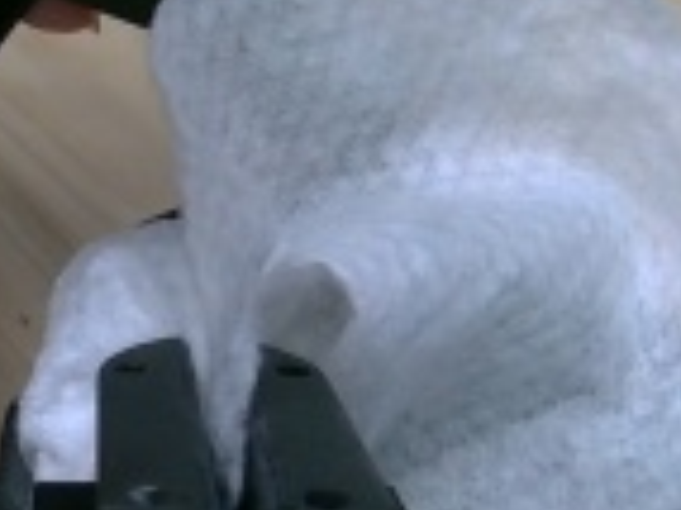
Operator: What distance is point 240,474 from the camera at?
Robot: It's about 3.4 in away.
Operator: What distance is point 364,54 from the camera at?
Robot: It's about 4.2 in away.
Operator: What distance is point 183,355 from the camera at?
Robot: It's about 3.6 in away.
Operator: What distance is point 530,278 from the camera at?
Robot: It's about 3.9 in away.
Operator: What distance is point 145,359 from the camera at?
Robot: It's about 3.5 in away.
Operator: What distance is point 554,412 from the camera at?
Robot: It's about 4.0 in away.
